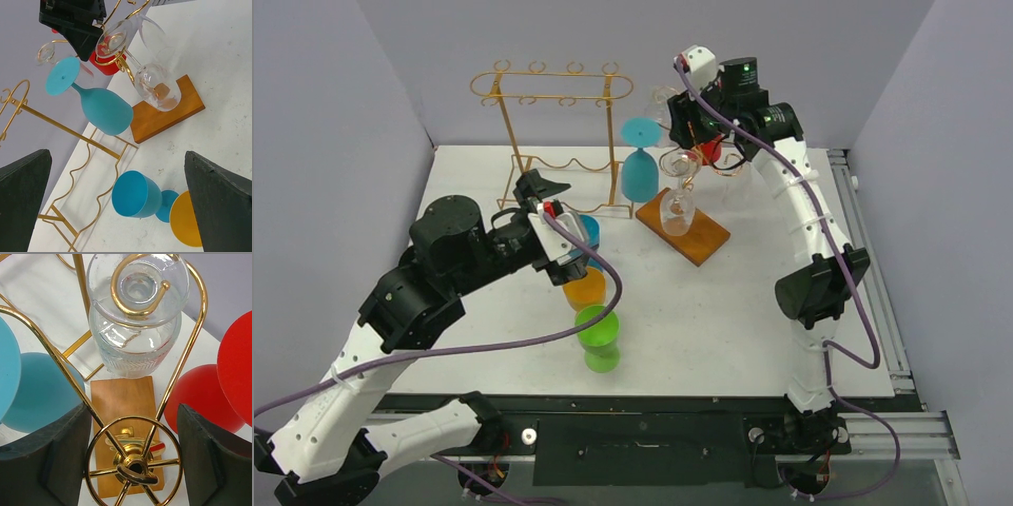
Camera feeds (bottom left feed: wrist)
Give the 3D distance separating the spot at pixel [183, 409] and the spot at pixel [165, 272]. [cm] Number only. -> 7.5
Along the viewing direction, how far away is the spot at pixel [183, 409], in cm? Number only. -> 12.6
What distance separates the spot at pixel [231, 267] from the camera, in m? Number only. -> 0.462
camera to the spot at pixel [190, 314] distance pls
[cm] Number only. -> 49.1
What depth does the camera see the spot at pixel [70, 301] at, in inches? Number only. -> 19.2
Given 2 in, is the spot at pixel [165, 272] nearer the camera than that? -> no
